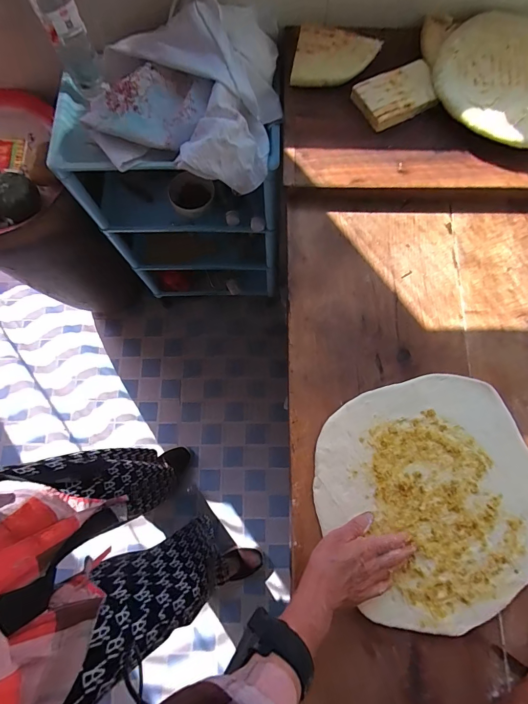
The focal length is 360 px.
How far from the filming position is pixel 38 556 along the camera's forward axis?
1.070 ft

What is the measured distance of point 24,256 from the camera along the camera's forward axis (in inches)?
29.90

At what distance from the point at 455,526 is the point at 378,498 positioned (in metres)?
0.108

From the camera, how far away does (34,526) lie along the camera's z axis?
338 mm

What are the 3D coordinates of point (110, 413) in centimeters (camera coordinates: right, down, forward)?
(-51.9, 21.0, 120.6)

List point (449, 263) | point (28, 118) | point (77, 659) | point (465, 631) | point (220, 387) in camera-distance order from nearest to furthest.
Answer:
1. point (77, 659)
2. point (465, 631)
3. point (449, 263)
4. point (28, 118)
5. point (220, 387)

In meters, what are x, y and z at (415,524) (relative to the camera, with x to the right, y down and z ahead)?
(0.205, 0.233, 0.482)

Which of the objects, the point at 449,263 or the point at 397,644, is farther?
the point at 449,263

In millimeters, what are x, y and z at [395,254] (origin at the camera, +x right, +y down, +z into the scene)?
(216, -159, 585)

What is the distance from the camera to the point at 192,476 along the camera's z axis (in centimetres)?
115.8

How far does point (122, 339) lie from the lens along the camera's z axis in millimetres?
1270

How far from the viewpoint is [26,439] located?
116.3 centimetres

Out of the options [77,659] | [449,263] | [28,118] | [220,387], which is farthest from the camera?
[220,387]

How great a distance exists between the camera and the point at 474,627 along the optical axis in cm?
45.6

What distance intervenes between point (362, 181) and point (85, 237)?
60.4 cm

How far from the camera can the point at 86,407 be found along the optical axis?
1.205 metres

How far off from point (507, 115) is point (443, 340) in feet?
1.249

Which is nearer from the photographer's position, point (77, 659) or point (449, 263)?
point (77, 659)

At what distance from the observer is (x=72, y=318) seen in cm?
125.8

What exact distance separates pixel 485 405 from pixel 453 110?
0.477 metres

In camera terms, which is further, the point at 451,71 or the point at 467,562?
the point at 451,71

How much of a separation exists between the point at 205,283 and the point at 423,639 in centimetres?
98.7

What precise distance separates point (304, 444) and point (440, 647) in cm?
29.9
